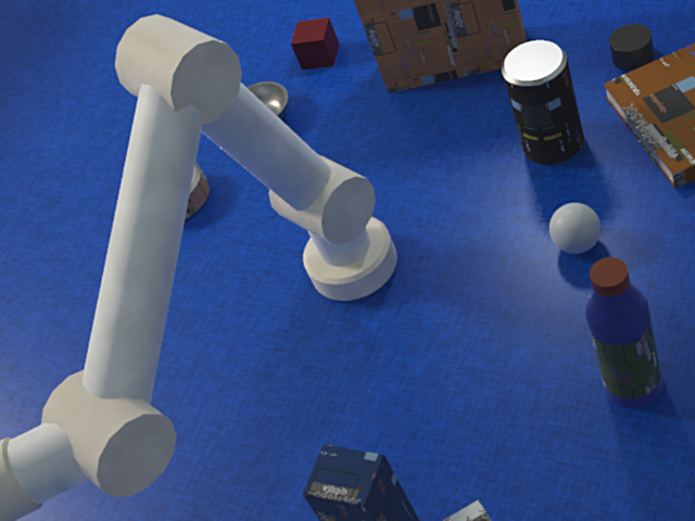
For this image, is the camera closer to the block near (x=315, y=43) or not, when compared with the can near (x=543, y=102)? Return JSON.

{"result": false}

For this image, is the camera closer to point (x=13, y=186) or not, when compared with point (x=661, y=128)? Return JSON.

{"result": false}

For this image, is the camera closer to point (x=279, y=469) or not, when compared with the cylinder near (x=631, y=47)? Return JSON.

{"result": true}

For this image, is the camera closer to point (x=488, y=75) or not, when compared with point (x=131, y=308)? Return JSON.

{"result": false}

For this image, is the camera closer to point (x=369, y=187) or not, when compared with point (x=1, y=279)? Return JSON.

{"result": true}

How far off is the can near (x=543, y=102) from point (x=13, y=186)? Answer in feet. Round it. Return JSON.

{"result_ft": 2}

